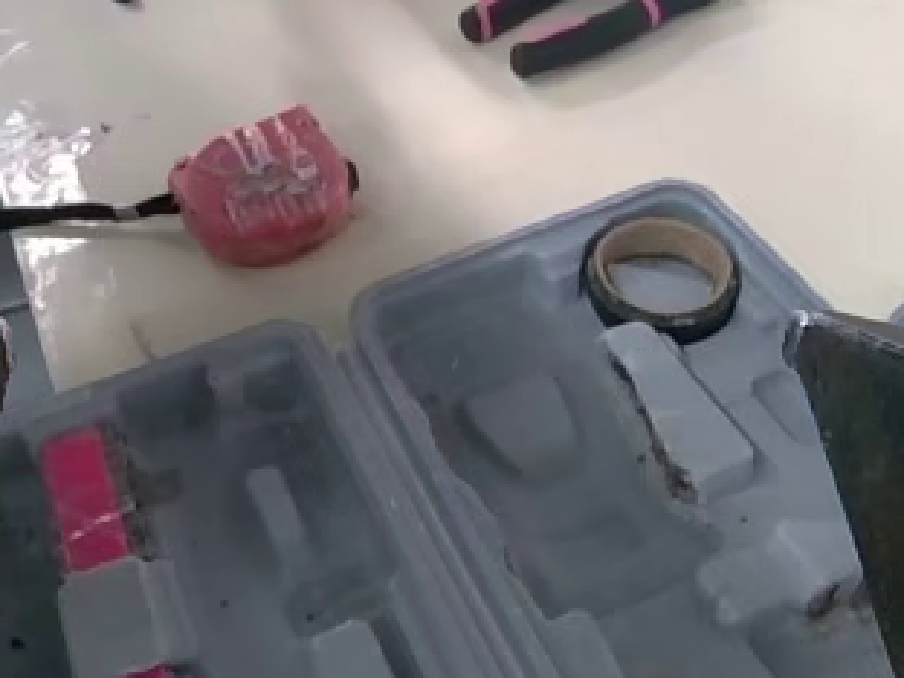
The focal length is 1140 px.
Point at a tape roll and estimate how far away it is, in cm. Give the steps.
Position in the image: (647, 239)
Edges: (586, 255), (736, 297)
Size in pixels = sqrt((736 - 586)^2 + (297 - 255)^2) = 156 px
True size: about 4.3 cm
Depth = focal length * true size / size in pixels = 1140 * 4.3 / 156 = 31.4 cm
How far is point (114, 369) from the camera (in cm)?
36.0
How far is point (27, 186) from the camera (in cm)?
43.8
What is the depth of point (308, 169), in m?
0.38
